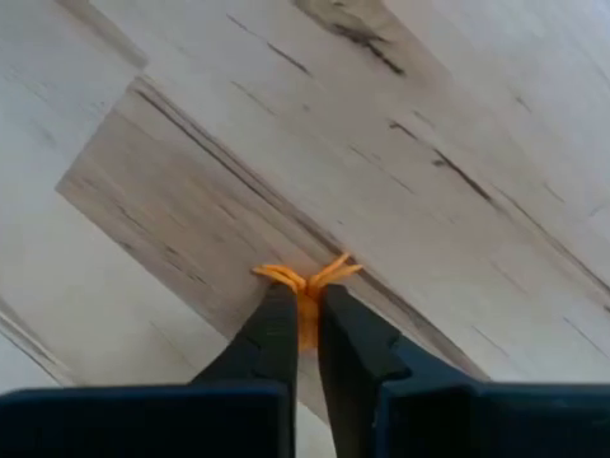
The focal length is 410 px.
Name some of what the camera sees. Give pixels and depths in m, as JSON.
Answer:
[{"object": "small orange spider trinket", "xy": [308, 311], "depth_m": 0.096}]

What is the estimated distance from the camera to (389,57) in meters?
0.083

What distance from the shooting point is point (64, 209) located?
9.2cm

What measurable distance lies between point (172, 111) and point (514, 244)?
0.263 ft

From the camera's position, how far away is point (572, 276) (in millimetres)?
97

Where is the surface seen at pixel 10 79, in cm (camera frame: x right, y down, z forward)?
(-6.3, -3.2, 8.3)

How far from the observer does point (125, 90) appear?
8.4 centimetres

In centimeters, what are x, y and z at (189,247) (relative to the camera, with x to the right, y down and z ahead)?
(-2.7, 0.4, 9.4)

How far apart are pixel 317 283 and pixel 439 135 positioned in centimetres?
4.1

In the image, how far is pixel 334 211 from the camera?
9.2 centimetres

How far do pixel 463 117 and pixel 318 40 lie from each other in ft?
0.109

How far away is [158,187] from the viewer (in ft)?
0.296

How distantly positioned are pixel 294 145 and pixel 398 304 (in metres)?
0.044

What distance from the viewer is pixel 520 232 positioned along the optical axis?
0.094 m

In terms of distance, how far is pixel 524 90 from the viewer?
0.085m

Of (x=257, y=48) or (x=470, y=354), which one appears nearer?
(x=257, y=48)
